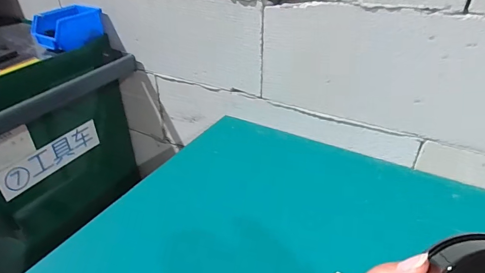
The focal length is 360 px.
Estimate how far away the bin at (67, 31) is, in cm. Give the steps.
Opposite edges: (30, 32), (102, 15)
Physical span ≈ 16.9 cm
Span in the image = √((102 - 30)² + (32 - 15)²) = 74 px
Depth = focal length · physical span / span in the image = 360 · 16.9 / 74 = 82.2 cm
